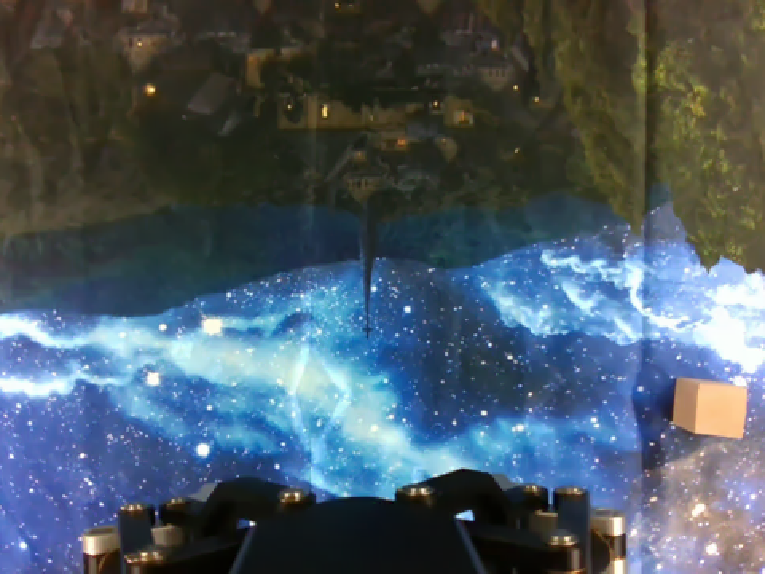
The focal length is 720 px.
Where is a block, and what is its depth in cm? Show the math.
Position in the image: (710, 401)
Edge pixels: (707, 433), (713, 381)
Apparent span = √((713 - 707)² + (433 - 381)²) = 52 px
True span ≈ 3.1 cm
Depth = focal length × true span / apparent span = 720 × 3.1 / 52 = 42.9 cm
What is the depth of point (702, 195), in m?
0.45
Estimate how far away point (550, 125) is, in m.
0.45
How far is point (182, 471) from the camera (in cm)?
44.7
